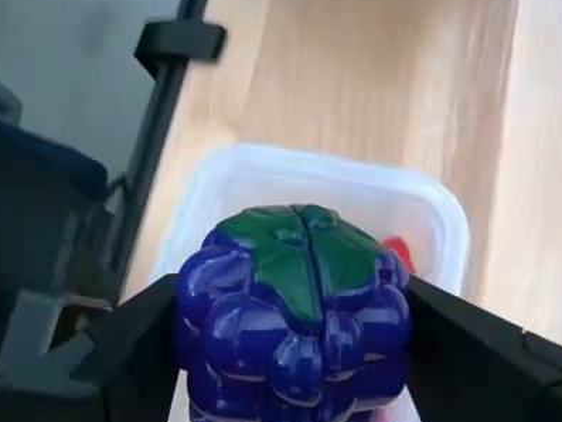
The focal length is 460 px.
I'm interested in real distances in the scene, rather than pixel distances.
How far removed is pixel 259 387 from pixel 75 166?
0.577 meters

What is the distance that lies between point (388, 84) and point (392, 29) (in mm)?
35

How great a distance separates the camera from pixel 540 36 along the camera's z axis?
0.245 metres

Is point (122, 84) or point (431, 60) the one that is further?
point (122, 84)

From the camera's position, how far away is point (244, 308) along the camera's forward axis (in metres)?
0.080

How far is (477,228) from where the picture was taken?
22.6cm

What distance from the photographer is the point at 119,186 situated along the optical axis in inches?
10.64

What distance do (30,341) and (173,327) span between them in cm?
15.1

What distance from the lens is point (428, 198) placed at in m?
0.234

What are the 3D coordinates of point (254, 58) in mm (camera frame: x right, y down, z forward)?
(-17, -92, 276)

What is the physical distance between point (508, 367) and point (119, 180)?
242 millimetres

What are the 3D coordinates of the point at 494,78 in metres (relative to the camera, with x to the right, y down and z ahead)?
(0.108, -0.068, 0.244)

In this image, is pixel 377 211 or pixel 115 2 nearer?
pixel 377 211

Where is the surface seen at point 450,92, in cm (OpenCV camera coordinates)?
(8.7, -6.1, 24.7)

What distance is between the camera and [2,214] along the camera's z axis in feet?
1.645

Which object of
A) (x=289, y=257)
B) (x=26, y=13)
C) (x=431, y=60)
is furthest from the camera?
(x=26, y=13)

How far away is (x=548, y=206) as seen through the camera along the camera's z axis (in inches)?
8.78

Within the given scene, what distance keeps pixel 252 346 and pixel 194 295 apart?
0.015m

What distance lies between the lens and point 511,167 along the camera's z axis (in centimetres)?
23.1

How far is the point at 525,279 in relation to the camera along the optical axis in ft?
0.711

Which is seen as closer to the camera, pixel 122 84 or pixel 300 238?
pixel 300 238

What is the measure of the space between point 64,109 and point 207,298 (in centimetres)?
131.8

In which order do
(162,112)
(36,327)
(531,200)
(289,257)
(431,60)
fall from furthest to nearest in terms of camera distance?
1. (162,112)
2. (431,60)
3. (531,200)
4. (36,327)
5. (289,257)
